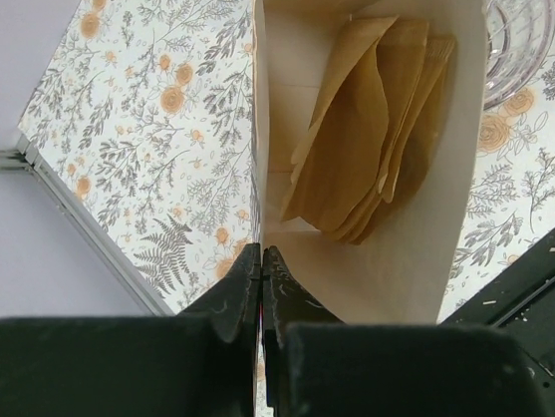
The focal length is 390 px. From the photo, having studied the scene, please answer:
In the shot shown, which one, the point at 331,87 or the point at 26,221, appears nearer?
the point at 331,87

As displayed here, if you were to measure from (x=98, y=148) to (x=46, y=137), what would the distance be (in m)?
0.122

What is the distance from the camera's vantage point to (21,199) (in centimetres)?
67.7

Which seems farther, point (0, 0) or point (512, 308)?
point (0, 0)

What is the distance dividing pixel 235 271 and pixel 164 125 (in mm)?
503

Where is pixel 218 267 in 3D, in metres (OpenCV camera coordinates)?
(-0.084, 0.085, 0.556)

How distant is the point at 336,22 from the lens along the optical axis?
0.135m

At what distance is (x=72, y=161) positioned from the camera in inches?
25.26

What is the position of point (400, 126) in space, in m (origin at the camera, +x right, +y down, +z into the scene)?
(0.041, -0.027, 0.130)

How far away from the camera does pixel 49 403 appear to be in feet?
0.095

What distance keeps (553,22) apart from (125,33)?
0.547 m

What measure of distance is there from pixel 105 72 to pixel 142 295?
363 mm

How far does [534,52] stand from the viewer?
395mm

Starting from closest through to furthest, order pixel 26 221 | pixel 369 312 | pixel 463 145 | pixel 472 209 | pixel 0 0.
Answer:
pixel 463 145
pixel 369 312
pixel 472 209
pixel 0 0
pixel 26 221

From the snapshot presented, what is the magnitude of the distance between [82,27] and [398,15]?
64.2 centimetres

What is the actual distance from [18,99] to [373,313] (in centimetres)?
72.9

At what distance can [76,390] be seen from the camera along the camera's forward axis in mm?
30

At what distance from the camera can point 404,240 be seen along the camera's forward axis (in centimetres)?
14.6

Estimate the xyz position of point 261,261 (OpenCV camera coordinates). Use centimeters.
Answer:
(-0.5, 1.6, 11.9)

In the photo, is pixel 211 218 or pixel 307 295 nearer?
pixel 307 295

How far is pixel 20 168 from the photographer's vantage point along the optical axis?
0.712 m

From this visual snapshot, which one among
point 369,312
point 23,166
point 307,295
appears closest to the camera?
point 307,295

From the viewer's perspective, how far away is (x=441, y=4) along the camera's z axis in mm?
112
